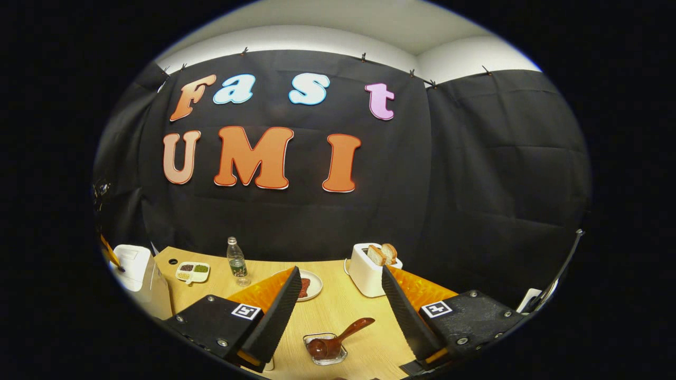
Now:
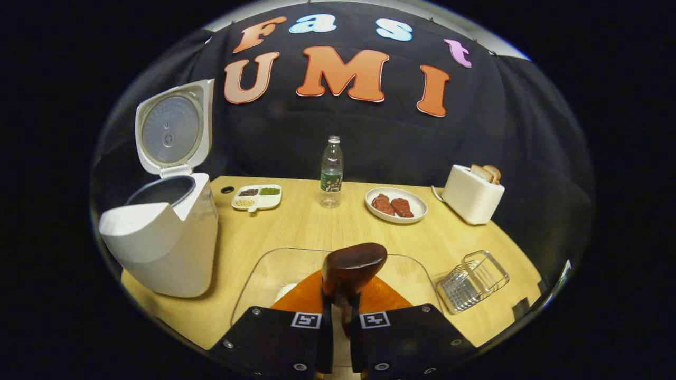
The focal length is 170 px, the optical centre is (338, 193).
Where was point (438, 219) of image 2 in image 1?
[334, 295]
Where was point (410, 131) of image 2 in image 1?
[316, 211]
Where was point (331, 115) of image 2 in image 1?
[244, 203]
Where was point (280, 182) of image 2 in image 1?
[210, 260]
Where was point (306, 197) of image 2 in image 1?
[227, 275]
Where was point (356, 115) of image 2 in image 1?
[265, 203]
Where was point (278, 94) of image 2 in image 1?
[203, 178]
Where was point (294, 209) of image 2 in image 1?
[218, 284]
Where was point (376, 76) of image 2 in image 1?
[280, 160]
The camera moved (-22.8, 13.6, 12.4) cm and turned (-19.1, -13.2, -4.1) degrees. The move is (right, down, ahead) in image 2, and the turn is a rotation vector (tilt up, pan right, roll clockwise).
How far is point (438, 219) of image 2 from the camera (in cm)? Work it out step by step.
In image 1: (334, 295)
Lens distortion: too large to triangulate
Estimated depth: about 46.1 cm
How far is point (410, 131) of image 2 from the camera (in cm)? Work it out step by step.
In image 1: (316, 211)
Lens distortion: too large to triangulate
Estimated depth: about 64.4 cm
